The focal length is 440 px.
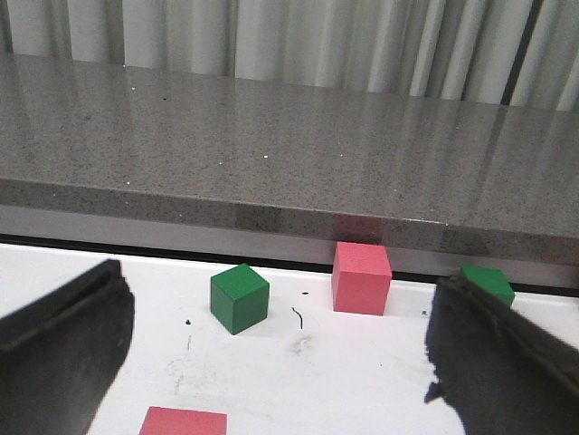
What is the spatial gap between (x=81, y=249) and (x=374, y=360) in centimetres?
39.7

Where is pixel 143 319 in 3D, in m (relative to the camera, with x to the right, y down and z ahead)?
(-0.161, 0.134, 0.490)

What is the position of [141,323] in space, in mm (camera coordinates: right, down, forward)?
(-161, 136, 485)

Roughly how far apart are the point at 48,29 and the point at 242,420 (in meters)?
1.069

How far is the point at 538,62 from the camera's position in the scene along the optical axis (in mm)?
1058

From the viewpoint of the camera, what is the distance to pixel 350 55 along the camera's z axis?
1.092 meters

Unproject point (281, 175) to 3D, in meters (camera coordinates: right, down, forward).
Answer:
(-0.012, -0.031, 0.627)

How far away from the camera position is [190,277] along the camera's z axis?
22.00 inches

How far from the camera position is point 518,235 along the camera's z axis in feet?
1.796

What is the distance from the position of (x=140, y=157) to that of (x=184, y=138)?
97 millimetres

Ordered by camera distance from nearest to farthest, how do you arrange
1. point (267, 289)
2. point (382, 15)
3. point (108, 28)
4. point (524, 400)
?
point (524, 400)
point (267, 289)
point (382, 15)
point (108, 28)

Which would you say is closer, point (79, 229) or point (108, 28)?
point (79, 229)

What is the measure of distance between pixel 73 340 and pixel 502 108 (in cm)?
116.4

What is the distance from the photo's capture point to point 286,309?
0.524 metres

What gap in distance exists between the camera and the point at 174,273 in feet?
1.847

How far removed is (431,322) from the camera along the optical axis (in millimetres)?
103

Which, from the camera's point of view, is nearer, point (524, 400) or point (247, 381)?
point (524, 400)

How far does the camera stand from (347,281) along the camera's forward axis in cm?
50.6

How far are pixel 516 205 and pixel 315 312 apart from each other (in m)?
0.319

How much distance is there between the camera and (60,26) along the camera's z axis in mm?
1093

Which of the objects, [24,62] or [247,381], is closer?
[247,381]

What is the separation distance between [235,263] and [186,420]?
280 mm

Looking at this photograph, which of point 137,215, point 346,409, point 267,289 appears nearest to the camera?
point 346,409
